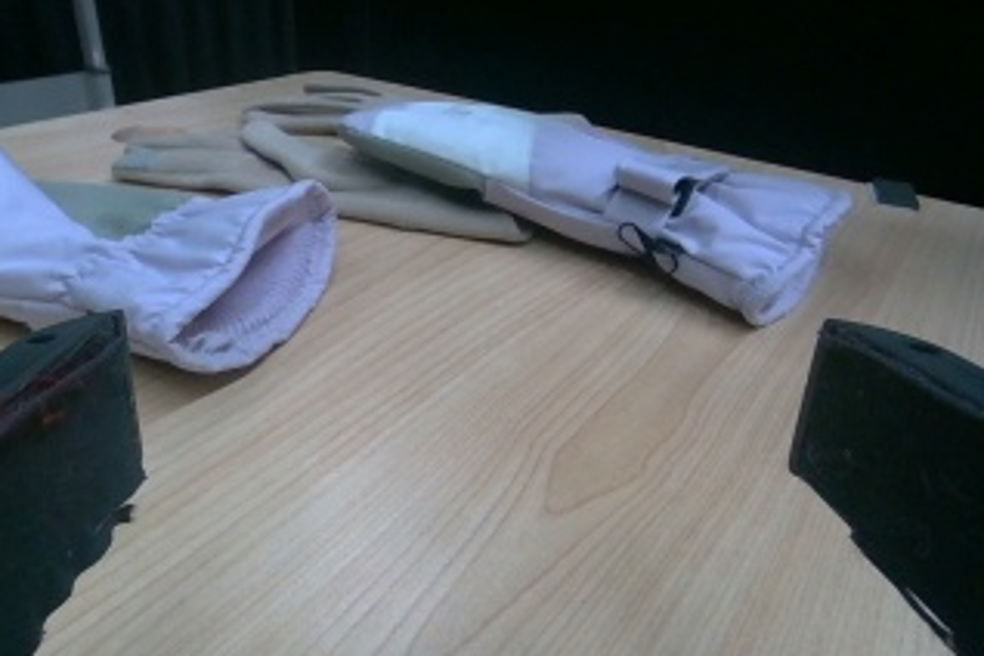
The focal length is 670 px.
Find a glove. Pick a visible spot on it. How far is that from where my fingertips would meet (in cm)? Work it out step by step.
Where the fingertips would meet: pixel (459, 360), depth ≈ 11.4 cm
Glove: pixel (722, 227), depth ≈ 26.5 cm
Forward = object depth − fingertip depth = 26.5 − 11.4 = 15.1 cm
Right of the fingertips ≈ 11.7 cm
Down from the fingertips ≈ -4.3 cm
Distance = √(forward² + right² + down²) = √(15.1² + 11.7² + (-4.3)²) = 19.6 cm
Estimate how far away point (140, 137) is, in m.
0.464
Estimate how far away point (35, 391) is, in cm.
6.8
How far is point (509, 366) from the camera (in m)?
0.235
